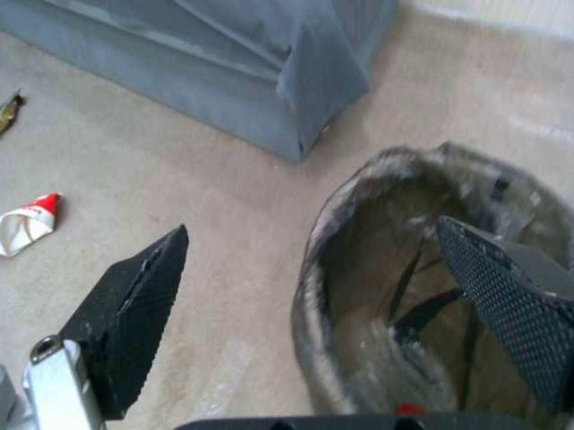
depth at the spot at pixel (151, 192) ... 66.9 cm.
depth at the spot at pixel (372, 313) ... 46.3 cm.
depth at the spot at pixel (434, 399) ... 41.4 cm.
